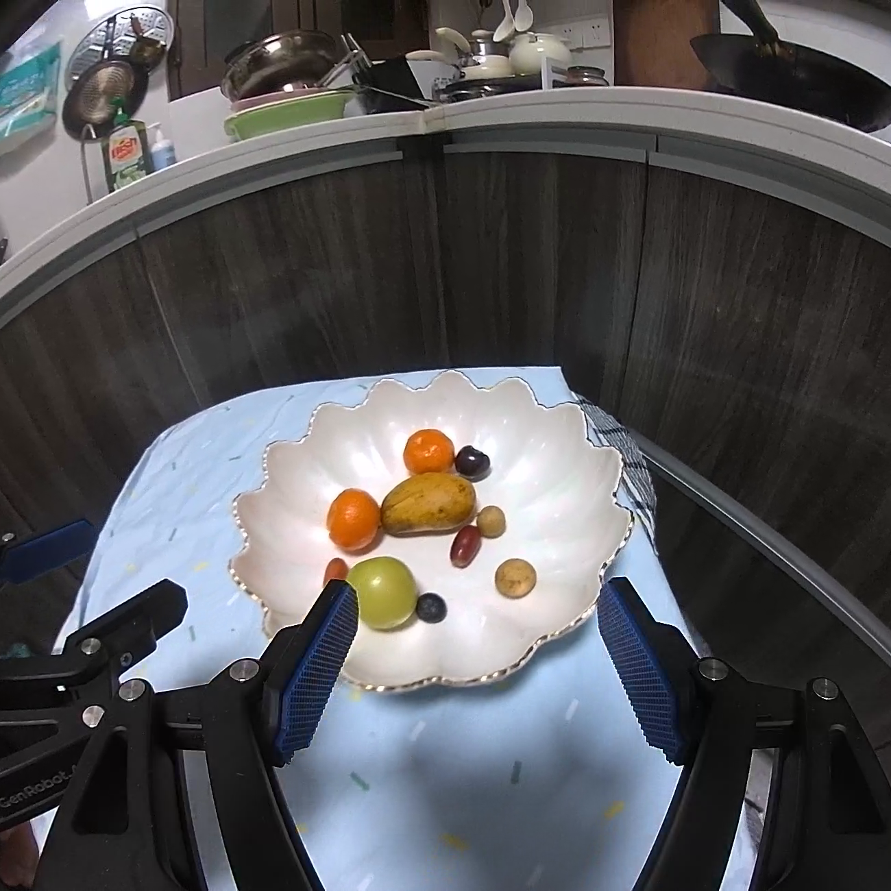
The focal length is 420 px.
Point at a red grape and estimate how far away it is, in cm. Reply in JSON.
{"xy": [465, 545], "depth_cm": 30.0}
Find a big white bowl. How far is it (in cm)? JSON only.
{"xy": [307, 453], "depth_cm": 34.8}
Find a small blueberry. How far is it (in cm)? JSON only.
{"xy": [432, 607], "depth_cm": 27.0}
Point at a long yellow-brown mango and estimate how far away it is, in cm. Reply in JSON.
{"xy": [428, 504], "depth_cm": 30.9}
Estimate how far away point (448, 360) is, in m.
0.782
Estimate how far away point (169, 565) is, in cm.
31.2
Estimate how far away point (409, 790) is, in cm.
19.5
